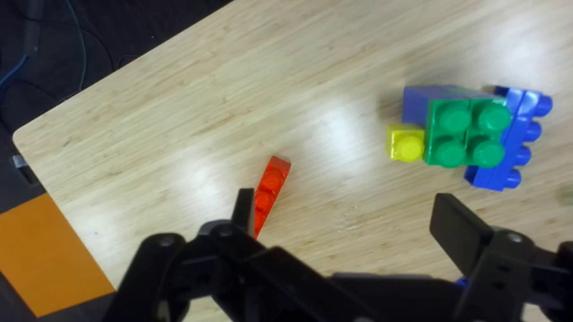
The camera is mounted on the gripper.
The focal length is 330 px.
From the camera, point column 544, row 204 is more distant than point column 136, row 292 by three hundred seventy millimetres.
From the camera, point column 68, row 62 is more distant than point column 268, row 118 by nine hundred thirty-one millimetres.
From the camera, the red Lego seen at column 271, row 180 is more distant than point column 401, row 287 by three hundred sixty-three millimetres.
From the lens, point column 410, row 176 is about four hundred sixty-seven millimetres away.
